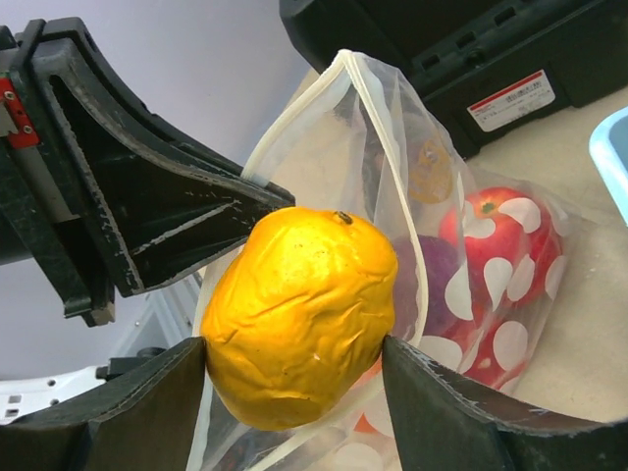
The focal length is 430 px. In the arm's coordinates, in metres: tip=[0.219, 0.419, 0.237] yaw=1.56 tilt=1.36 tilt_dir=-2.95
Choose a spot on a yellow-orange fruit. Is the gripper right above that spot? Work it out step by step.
Yellow-orange fruit: pixel (303, 314)
Spot straight below the gripper: (292, 345)
Error right in the image ≈ 0.021 m
Error up in the image ≈ 0.000 m
Image right, in the arm's axes = (cos(yaw), sin(yaw)) = (cos(1.56), sin(1.56)) = (0.011, 1.000)
Image up, in the arm's axes = (-sin(yaw), cos(yaw)) = (-1.000, 0.011)
Move = error right × image right + error up × image up = 0.021 × (0.011, 1.000) + 0.000 × (-1.000, 0.011) = (0.000, 0.021) m
Goal = tip + move = (0.219, 0.419) + (0.000, 0.021) = (0.219, 0.440) m
Distance to move = √(0.000² + 0.021²) = 0.021 m
Lined up (within 0.02 m)? 0.021 ≥ 0.02, so no
